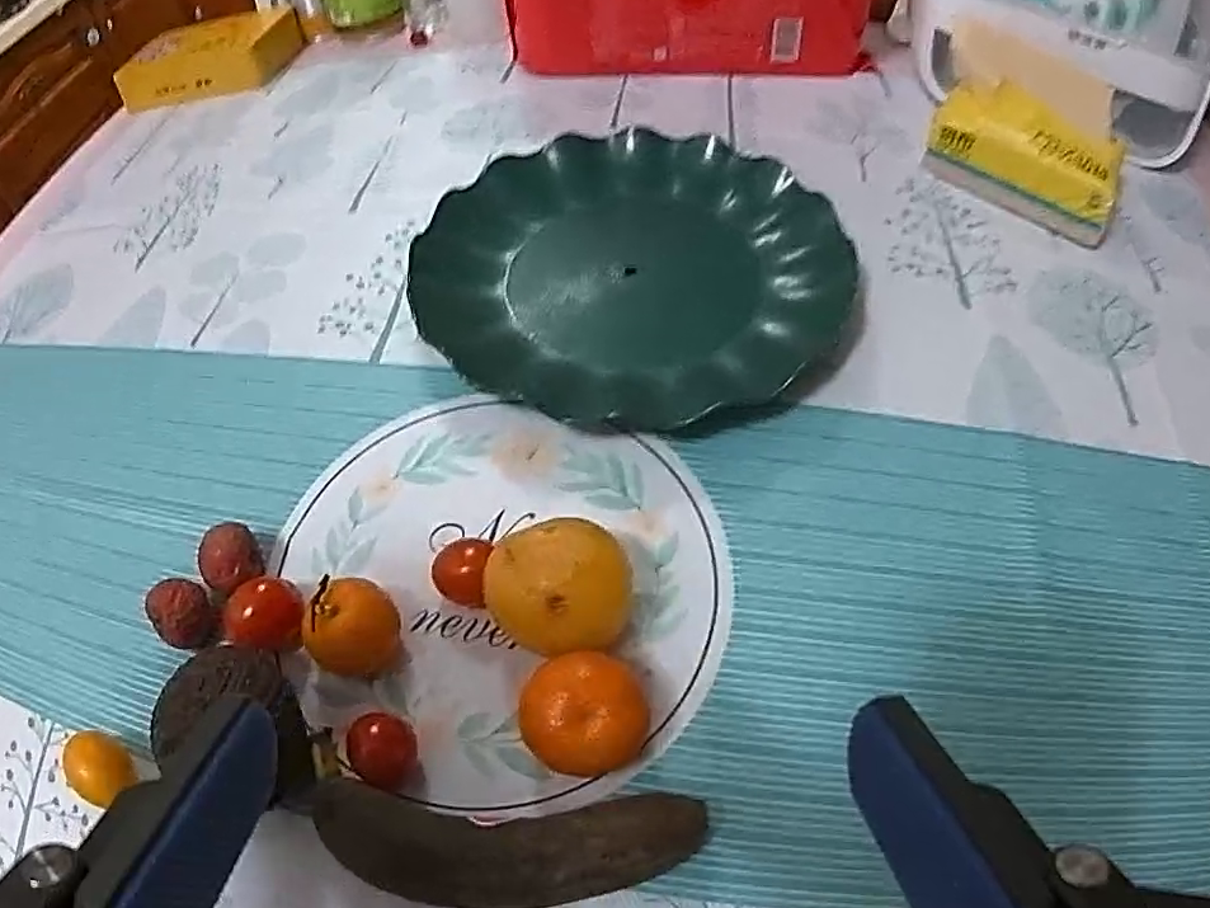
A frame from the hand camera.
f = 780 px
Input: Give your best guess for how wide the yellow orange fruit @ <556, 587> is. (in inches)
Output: 2.1 inches
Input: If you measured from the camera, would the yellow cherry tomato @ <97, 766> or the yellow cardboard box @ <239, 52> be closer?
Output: the yellow cherry tomato
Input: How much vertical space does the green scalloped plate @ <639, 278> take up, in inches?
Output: 0.8 inches
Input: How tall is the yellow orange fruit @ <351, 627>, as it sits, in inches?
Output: 1.4 inches
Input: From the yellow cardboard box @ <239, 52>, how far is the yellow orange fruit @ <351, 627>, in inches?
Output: 23.1 inches
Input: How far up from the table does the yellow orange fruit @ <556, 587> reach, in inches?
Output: 1.8 inches
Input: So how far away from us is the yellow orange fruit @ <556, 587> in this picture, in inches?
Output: 10.5 inches
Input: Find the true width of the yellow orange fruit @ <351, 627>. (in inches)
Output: 1.5 inches
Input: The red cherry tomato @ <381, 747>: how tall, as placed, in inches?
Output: 0.8 inches
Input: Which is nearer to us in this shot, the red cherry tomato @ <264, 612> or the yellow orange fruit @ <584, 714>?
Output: the yellow orange fruit
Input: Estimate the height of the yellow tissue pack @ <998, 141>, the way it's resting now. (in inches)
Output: 2.4 inches
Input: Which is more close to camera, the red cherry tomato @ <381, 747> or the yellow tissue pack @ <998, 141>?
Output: the red cherry tomato
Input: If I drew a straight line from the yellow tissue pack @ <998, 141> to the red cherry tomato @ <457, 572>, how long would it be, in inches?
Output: 16.6 inches
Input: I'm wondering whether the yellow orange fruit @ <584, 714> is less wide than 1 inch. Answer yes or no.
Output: no
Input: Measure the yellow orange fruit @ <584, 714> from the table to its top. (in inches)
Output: 1.4 inches
